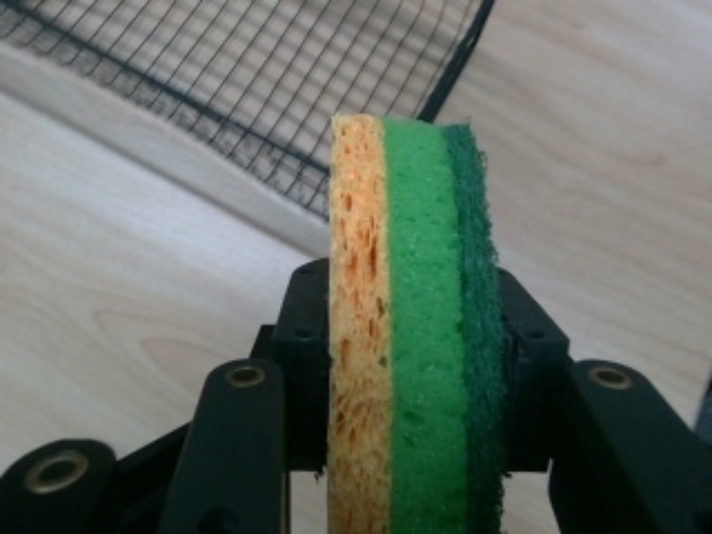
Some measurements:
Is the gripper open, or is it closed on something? Closed on a sponge
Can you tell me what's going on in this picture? A black gripper is holding a layered tan and green sponge above a pale wood-grain surface, with a dark wire mesh item nearby.
ok so the basket at pixel (252, 92) and the sponge at pixel (408, 334), which one is further away from the camera in this shot The basket
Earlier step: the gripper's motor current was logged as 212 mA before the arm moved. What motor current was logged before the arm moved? 212 mA
At what distance from the camera does point (132, 112) appear (cm)? Round it. About 26 cm
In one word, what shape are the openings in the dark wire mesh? Square
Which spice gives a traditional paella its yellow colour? Saffron
How far from point (228, 386) is the sponge at pixel (408, 334) (cm)? Round it. About 3 cm
Quick one: depth of point (410, 141) (cm)? Round it. About 9 cm
